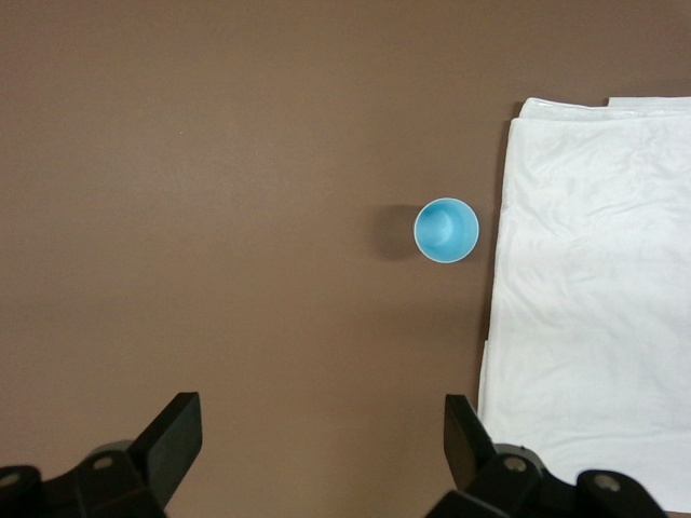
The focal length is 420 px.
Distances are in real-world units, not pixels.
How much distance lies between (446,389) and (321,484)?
0.778 feet

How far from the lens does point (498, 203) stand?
1.875 feet

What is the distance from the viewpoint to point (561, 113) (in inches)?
21.75

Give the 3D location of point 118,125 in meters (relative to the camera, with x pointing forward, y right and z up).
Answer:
(0.565, -0.314, 0.188)

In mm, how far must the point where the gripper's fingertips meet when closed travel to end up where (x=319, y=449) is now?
503

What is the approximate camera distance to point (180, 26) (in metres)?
0.549

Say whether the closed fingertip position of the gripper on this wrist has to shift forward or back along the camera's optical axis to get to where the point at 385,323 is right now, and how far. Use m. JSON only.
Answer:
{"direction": "forward", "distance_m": 0.430}

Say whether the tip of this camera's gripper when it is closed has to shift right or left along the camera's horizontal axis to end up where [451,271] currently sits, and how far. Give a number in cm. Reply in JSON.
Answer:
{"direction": "right", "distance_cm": 15.4}

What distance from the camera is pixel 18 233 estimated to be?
584 millimetres

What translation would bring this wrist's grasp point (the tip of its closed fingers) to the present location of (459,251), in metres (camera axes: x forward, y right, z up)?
(0.358, 0.148, 0.077)

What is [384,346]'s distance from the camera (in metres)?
0.598

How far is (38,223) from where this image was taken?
582mm

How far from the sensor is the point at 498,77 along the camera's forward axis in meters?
0.552

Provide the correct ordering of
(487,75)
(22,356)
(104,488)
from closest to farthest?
(104,488) → (487,75) → (22,356)

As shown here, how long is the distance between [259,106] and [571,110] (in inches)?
16.38

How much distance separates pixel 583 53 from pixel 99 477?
66.7 centimetres

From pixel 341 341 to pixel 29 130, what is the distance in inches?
20.40

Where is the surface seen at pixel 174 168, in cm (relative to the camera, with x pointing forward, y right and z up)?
(57.1, -23.9, 13.0)

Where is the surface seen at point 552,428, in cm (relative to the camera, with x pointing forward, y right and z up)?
(59.6, 29.2, -23.7)

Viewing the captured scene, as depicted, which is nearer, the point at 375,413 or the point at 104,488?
the point at 104,488

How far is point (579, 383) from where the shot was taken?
0.588 metres

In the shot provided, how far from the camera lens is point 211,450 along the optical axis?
62.0 cm

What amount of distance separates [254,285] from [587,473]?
526mm

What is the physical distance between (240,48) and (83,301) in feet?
1.366

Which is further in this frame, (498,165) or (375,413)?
(375,413)

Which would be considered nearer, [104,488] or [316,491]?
[104,488]

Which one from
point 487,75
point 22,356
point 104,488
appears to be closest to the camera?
point 104,488
